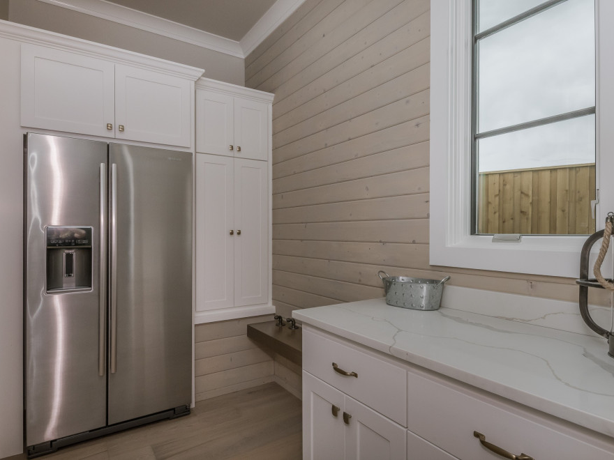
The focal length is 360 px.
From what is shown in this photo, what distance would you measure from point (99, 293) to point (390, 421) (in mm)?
1788

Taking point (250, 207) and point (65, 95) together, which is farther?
point (250, 207)

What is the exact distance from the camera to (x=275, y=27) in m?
2.95

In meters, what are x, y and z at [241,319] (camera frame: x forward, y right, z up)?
(2.80, -0.52, -0.70)

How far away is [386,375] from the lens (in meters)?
1.13

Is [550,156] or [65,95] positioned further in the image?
[65,95]

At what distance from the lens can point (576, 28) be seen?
1287mm

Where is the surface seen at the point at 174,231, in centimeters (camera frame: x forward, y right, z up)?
(236, -88, -1)

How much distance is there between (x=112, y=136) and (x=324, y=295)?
1701 millimetres

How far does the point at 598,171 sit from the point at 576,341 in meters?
0.55

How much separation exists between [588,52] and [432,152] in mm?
622

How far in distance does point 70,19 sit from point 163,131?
1289 mm

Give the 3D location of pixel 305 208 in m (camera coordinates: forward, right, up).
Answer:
(2.57, -0.01, 0.15)

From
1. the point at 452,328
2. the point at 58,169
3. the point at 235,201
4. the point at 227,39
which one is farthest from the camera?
the point at 227,39

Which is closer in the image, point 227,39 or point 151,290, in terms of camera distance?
point 151,290

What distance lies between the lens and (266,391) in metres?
2.78

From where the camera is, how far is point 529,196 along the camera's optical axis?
4.70 feet

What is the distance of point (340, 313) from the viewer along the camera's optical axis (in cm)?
152

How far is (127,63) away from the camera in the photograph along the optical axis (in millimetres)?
2291

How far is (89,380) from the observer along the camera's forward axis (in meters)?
2.08

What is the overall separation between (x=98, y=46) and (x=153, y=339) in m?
1.86

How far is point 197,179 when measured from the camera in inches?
102

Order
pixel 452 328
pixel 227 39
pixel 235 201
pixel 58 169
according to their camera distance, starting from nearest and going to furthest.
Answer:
pixel 452 328, pixel 58 169, pixel 235 201, pixel 227 39
